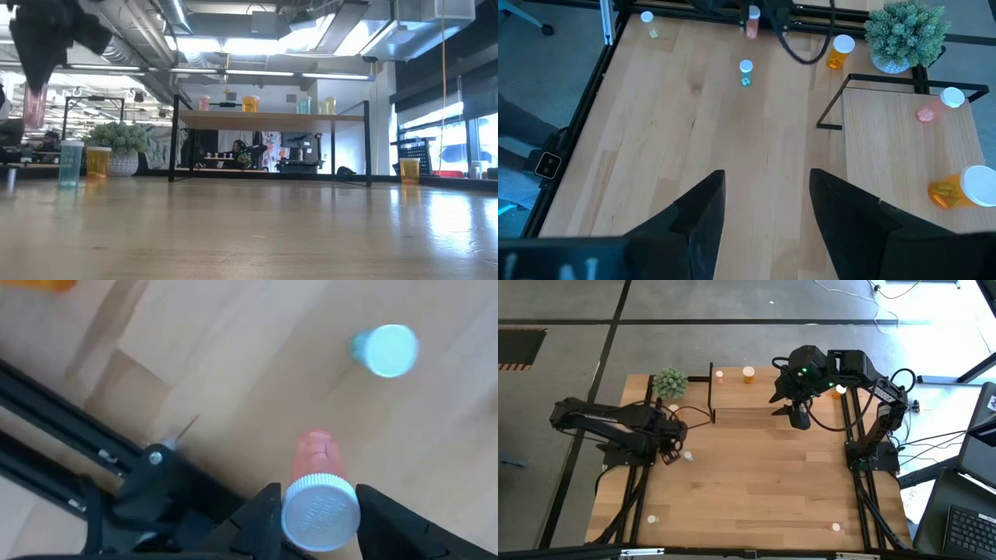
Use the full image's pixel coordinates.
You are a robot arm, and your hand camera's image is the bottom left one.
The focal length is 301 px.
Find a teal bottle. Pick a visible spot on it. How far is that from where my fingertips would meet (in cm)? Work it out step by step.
Where the fingertips would meet: pixel (318, 502), depth ≈ 11.0 cm
Teal bottle: pixel (386, 351), depth ≈ 15.5 cm
Ahead = object depth - fingertip depth = 15.5 - 11.0 = 4.5 cm
Right of the fingertips ≈ 3.9 cm
Down from the fingertips ≈ -7.0 cm
Distance = √(ahead² + right² + down²) = √(4.5² + 3.9² + (-7.0)²) = 9.2 cm
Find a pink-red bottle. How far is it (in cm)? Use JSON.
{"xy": [318, 503], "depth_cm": 9.3}
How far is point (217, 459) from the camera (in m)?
0.246
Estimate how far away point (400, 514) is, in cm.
8.0
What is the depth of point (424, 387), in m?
0.224
